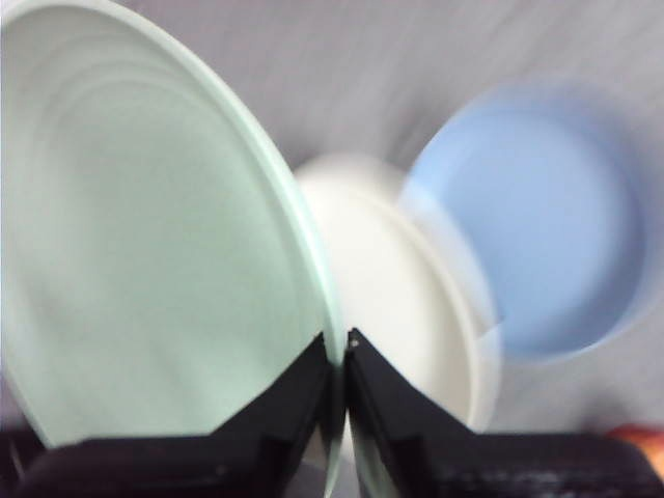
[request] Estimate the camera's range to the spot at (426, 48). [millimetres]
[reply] 461 mm
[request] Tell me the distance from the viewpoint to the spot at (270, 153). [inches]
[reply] 4.5 in
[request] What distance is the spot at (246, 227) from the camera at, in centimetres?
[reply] 14.2 cm
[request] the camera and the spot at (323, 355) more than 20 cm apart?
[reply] no
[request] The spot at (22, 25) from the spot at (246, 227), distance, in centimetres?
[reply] 9.3 cm
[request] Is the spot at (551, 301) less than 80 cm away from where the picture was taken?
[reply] yes
